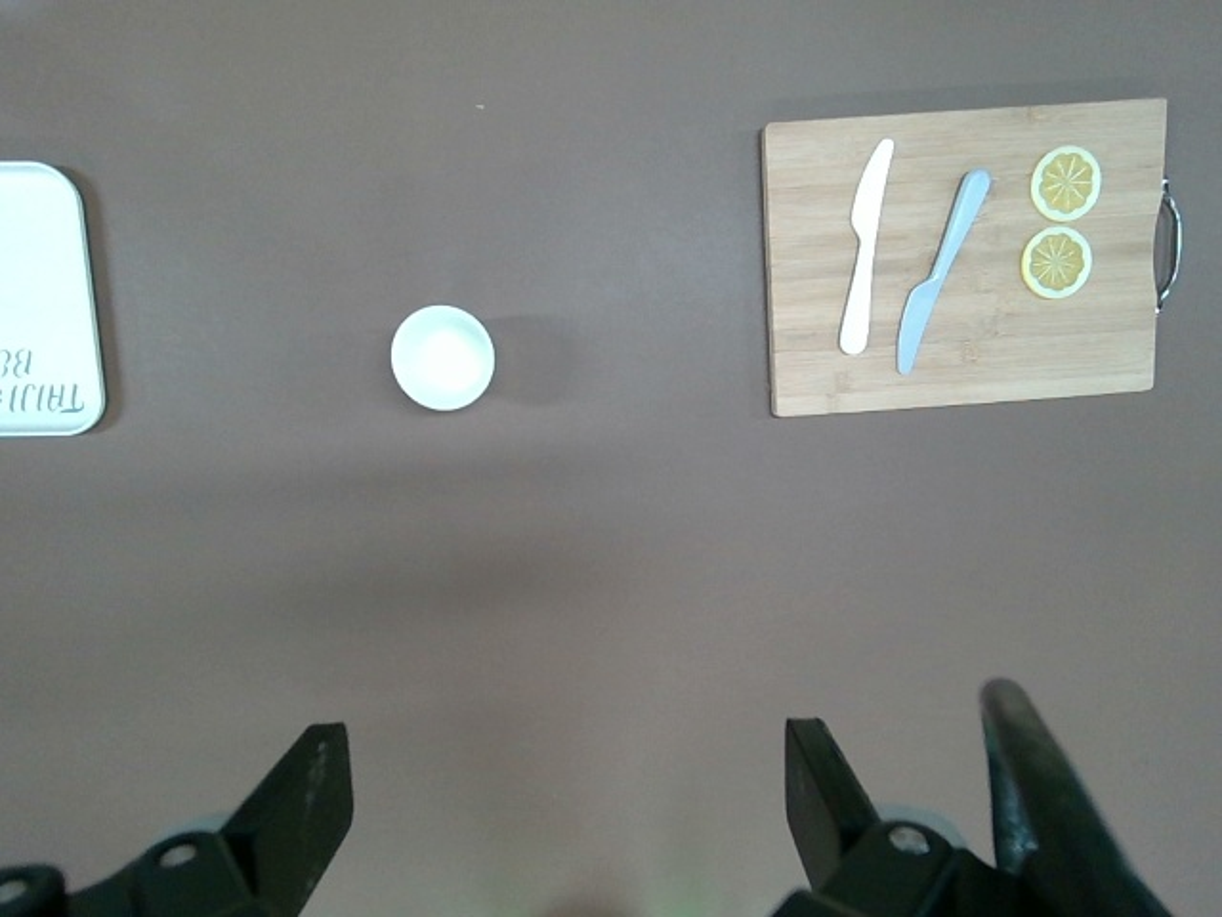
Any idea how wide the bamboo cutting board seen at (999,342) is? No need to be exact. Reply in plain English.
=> The bamboo cutting board seen at (999,342) has a width of 13 inches.
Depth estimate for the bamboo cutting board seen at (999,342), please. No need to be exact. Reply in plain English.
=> The image puts the bamboo cutting board seen at (999,342) at a depth of 25 inches.
